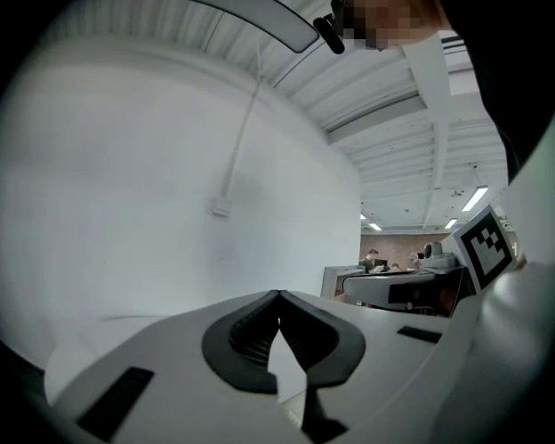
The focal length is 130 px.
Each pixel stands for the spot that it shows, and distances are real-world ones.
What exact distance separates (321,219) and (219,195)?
905 mm

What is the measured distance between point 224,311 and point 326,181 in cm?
142.8

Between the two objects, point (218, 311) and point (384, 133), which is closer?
point (218, 311)

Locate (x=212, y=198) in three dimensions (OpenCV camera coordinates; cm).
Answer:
(-33.9, -12.1, 65.2)

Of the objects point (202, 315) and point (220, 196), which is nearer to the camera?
point (202, 315)

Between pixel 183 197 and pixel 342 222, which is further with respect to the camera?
pixel 342 222

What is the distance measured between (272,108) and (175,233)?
115.6 cm

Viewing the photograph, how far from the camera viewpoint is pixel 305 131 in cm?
115.2

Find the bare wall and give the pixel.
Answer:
(126, 173)

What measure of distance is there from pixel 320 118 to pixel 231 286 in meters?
1.727

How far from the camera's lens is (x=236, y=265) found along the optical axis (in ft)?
2.327

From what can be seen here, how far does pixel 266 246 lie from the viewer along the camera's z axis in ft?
2.743

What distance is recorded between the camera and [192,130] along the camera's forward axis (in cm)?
58.6

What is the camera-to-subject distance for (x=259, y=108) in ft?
2.778

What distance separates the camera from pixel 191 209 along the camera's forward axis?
591 mm

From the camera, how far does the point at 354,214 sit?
171.0 centimetres

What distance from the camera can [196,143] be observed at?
602 mm

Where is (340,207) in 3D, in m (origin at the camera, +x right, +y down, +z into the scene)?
(0.719, -0.165, 1.454)
